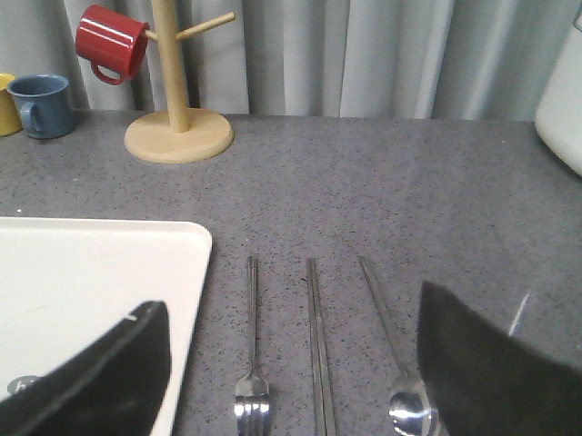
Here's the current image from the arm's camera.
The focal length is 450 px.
1. If someone meant to list the spoon at pixel [409, 405] and the silver fork at pixel [252, 345] from right to left but mistakenly went left to right, which would they name first, the spoon at pixel [409, 405] or the silver fork at pixel [252, 345]?
the silver fork
2. If someone named the wrong side of the spoon at pixel [409, 405] for the silver fork at pixel [252, 345] from the camera's view, which side would the error say: right or left?
right
